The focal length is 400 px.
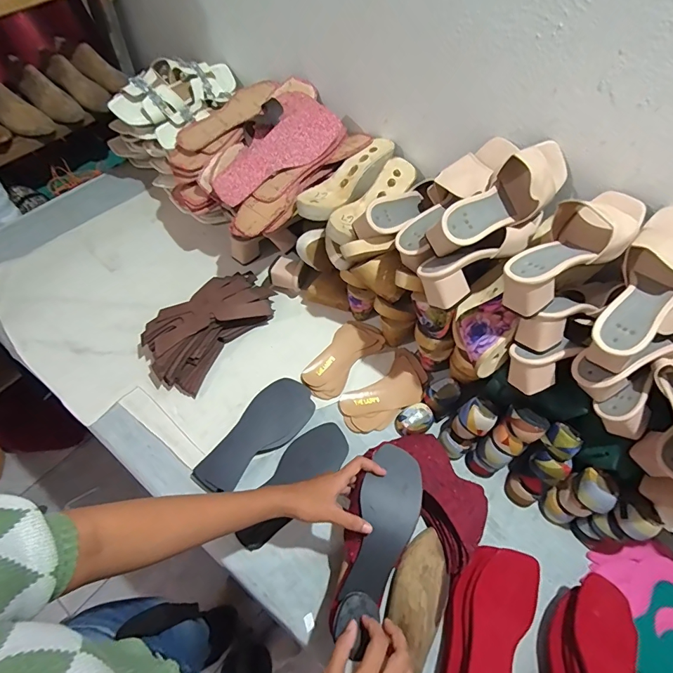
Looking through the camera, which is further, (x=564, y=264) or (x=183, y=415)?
(x=183, y=415)

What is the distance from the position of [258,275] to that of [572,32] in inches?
24.82

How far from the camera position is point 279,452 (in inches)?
26.01

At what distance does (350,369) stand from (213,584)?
0.931 metres

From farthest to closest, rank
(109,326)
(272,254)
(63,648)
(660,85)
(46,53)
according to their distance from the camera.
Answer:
(46,53) > (272,254) > (109,326) > (660,85) > (63,648)

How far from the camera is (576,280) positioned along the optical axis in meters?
0.596

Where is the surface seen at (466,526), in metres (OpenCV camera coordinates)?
(0.186, 0.271, 0.570)

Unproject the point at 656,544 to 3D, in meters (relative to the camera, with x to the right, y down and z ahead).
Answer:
(0.496, 0.322, 0.620)

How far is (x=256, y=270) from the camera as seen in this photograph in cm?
88.0

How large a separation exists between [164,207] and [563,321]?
830 millimetres

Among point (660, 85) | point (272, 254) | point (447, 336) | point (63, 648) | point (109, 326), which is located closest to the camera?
point (63, 648)

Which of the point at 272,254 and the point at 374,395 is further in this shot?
the point at 272,254

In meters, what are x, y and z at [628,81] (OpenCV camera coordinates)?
(0.351, -0.307, 0.482)

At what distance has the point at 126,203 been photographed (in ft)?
3.040

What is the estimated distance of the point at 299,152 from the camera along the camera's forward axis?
72.6 cm

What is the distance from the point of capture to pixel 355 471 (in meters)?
0.547

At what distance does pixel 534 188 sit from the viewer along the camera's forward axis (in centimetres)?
52.1

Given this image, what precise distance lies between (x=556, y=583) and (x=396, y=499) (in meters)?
0.288

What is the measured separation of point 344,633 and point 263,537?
193 millimetres

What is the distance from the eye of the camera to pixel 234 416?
2.191ft

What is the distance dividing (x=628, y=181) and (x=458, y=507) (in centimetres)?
51.3

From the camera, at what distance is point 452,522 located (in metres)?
0.576

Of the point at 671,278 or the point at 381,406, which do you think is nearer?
the point at 671,278
